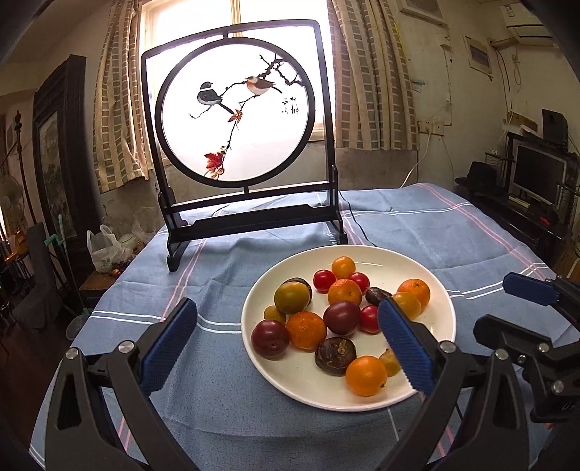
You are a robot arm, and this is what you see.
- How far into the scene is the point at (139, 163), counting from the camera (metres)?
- Looks like 0.954 metres.
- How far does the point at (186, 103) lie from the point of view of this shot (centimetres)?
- Maybe 32.0 centimetres.
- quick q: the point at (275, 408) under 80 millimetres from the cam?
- no
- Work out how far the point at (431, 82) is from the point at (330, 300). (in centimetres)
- Straight line: 134.3 centimetres.
